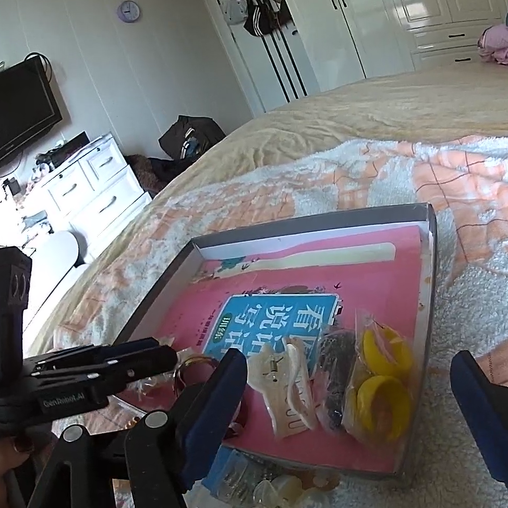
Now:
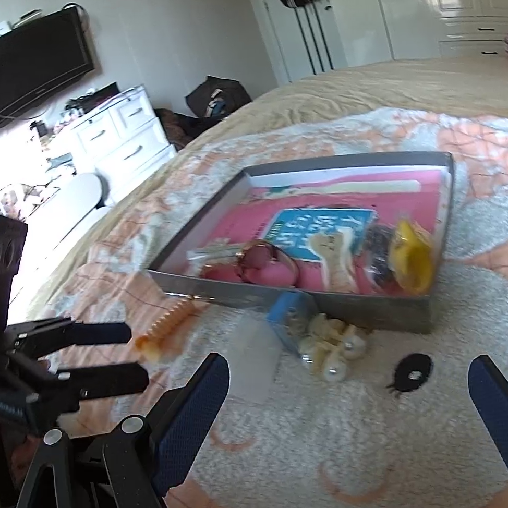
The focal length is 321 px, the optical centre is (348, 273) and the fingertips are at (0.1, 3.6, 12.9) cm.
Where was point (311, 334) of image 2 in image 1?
[257, 504]
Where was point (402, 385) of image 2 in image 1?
out of view
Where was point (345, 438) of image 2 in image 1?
out of view
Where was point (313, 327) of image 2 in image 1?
[258, 495]
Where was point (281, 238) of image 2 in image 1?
[229, 340]
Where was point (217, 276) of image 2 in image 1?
[161, 393]
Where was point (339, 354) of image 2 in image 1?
out of view
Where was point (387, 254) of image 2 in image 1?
[346, 391]
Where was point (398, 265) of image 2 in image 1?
[359, 415]
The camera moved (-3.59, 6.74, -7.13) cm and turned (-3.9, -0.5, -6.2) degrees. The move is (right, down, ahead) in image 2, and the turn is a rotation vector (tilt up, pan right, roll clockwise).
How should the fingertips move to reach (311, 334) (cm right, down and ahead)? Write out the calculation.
Same point in image 1: (257, 504)
Lens distortion: too large to triangulate
Depth by eye ≈ 21.5 cm
Right of the camera = (x − centre x) × depth ÷ focal length = (311 − 348) × 21.5 ÷ 321 = -2.5 cm
Down from the camera = (y − centre y) × depth ÷ focal length = (334 − 273) × 21.5 ÷ 321 = 4.1 cm
From the fingertips = (right, down, depth) − fingertips = (-2.5, 4.1, 21.5) − (0.1, 3.6, 12.9) = (-2.6, 0.5, 8.6) cm
Between the fingers? no
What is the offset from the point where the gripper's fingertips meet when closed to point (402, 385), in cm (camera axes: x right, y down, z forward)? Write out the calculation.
Same point in image 1: out of view, so can't triangulate
Depth by eye ≈ 19.7 cm
Right of the camera ≈ 3.5 cm
Down from the camera ≈ 7.3 cm
From the fingertips = (right, down, depth) − fingertips = (3.5, 7.3, 19.7) − (0.1, 3.6, 12.9) = (3.4, 3.7, 6.8) cm
Between the fingers? no
